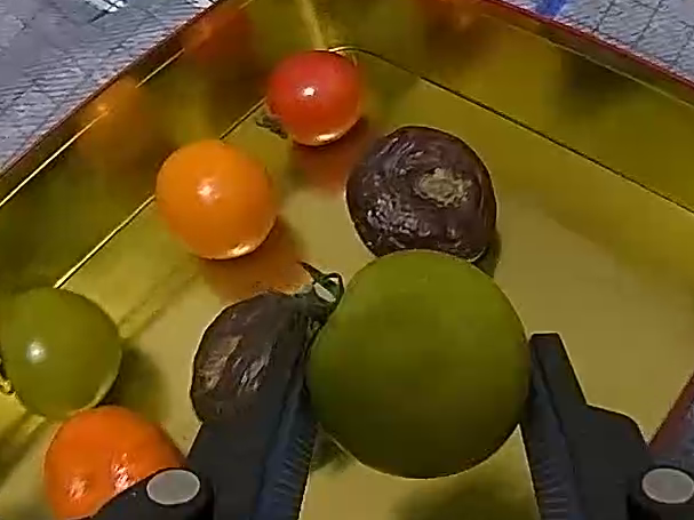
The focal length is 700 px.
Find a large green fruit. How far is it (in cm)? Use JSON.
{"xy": [417, 369], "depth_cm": 9.9}
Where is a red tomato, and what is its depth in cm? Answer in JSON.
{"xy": [316, 92], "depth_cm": 21.7}
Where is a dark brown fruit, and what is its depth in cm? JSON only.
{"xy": [417, 189], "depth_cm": 18.3}
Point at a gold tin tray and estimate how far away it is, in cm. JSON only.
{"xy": [646, 199], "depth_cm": 19.6}
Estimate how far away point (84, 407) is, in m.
0.17
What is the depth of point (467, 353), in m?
0.10
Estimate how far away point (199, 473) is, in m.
0.08
